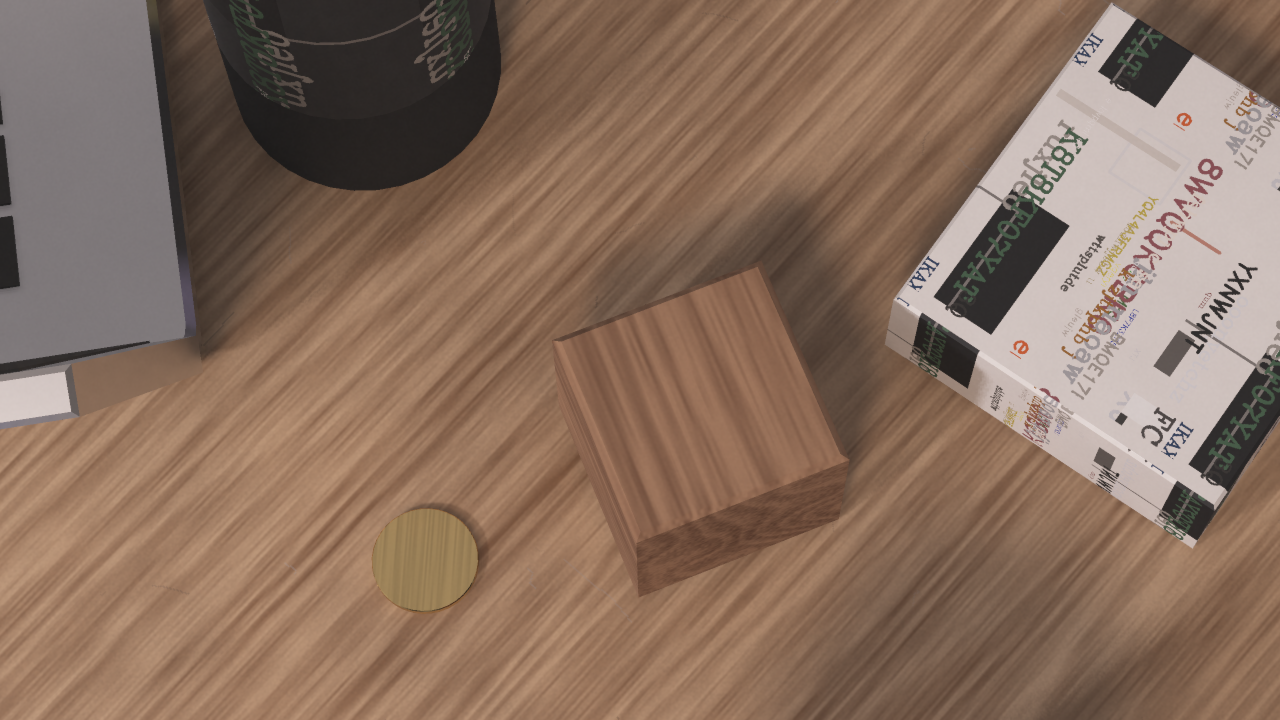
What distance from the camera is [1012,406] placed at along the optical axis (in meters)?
0.668

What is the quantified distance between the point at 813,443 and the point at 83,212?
0.559ft

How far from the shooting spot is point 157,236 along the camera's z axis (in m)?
0.683

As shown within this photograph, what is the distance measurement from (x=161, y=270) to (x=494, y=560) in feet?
0.311

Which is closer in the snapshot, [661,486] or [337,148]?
[661,486]

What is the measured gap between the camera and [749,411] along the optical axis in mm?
634

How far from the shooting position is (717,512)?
24.79 inches

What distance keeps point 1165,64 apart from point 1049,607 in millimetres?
118

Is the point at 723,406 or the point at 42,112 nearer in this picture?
the point at 723,406

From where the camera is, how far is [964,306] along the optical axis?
0.657 m

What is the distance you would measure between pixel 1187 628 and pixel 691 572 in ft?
0.343

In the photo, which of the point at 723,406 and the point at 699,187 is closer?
the point at 723,406

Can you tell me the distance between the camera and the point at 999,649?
0.665m

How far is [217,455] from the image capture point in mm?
680

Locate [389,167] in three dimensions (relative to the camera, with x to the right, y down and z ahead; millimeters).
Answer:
(-54, -42, 689)

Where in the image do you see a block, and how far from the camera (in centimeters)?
(700, 428), 63.3 centimeters

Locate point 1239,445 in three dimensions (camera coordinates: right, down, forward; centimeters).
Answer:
(12.2, 1.7, 64.7)

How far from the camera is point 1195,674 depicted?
66.3 cm
